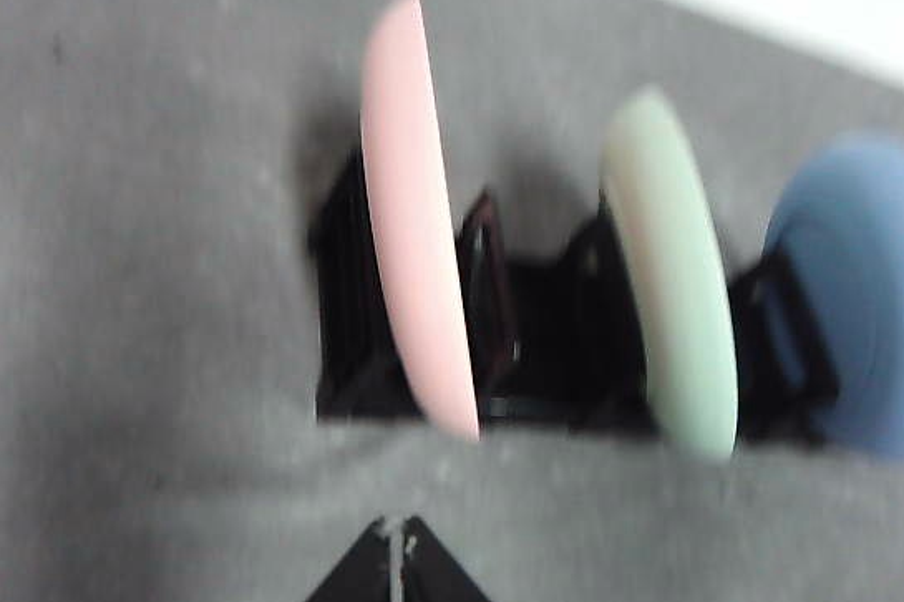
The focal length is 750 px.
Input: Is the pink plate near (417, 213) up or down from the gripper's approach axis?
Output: Up
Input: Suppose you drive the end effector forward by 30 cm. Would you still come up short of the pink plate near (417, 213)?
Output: No
